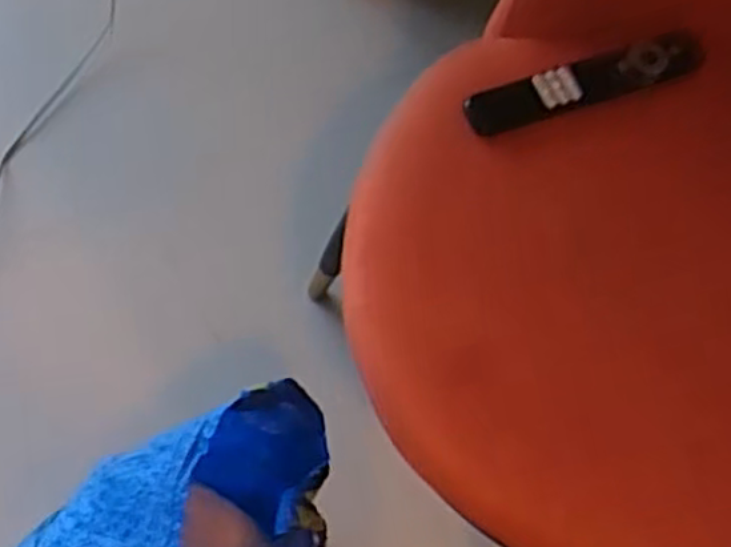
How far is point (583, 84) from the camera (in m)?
0.735
